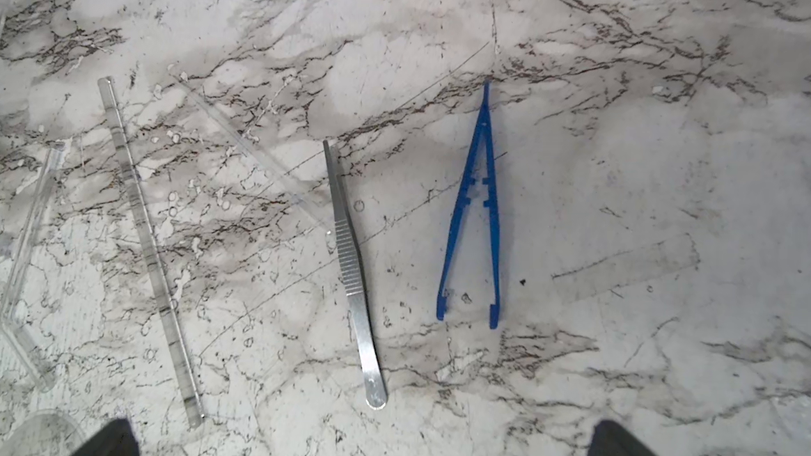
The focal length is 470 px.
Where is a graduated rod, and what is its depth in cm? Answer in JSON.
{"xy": [150, 252], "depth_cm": 25.8}
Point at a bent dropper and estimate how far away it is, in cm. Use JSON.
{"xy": [29, 244], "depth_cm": 28.0}
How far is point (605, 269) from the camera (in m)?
0.200
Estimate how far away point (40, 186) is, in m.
0.287
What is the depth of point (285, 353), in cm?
22.8
